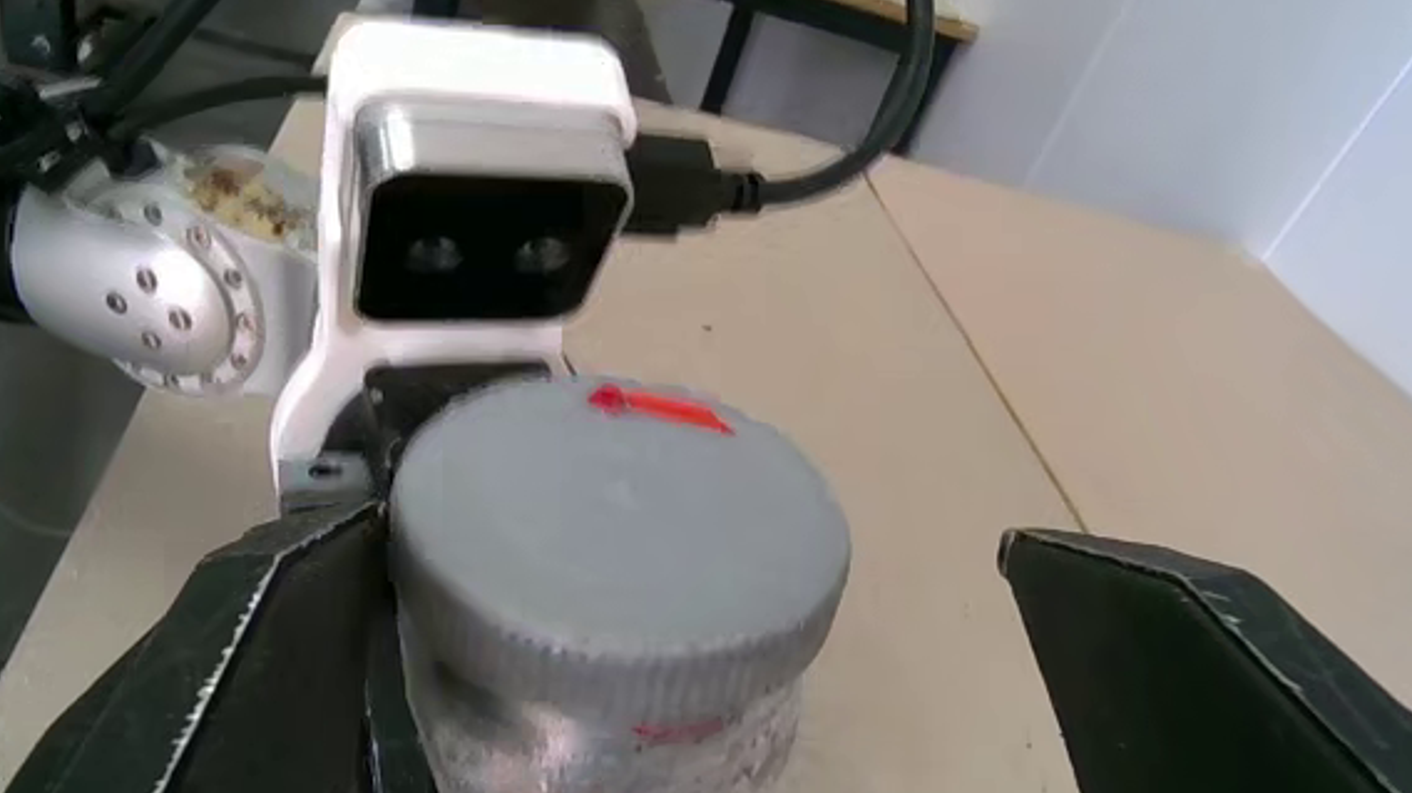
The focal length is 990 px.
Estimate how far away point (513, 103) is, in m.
0.144
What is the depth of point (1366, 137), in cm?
76.0
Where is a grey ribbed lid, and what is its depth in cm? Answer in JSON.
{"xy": [610, 563], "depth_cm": 9.4}
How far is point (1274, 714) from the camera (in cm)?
6.5
